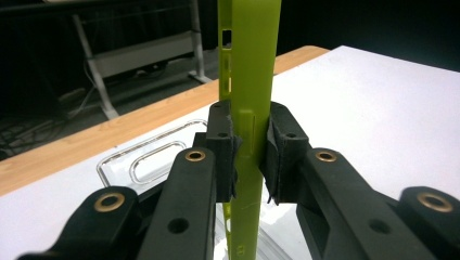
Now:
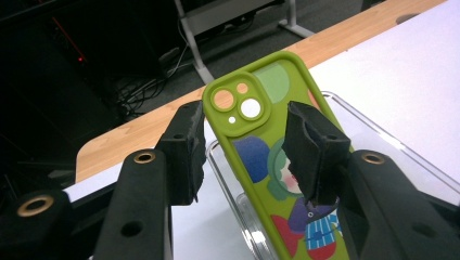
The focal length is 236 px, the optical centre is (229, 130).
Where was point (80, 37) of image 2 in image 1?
out of view
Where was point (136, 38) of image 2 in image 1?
[29, 74]
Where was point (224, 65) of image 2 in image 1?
[134, 108]
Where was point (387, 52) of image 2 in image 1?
hidden
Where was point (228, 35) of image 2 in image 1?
[140, 80]
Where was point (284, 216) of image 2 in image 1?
hidden
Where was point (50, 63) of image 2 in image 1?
out of view
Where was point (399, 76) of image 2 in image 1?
hidden
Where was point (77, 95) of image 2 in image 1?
out of view
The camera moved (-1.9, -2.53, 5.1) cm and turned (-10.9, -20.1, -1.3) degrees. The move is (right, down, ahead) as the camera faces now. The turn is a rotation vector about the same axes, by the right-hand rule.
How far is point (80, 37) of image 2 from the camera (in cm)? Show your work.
In image 1: out of view, so can't triangulate
Estimated depth ≈ 145.5 cm
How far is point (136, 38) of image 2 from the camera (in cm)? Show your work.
In image 1: (29, 74)
Lens distortion: small
With the camera's turn undone = (29, 74) rotated by (10.9, 20.1, 1.3) degrees = (137, 37)
Parallax in x = 137 − 136 = 1 px, too small to triangulate
Estimated depth ≈ 135.6 cm
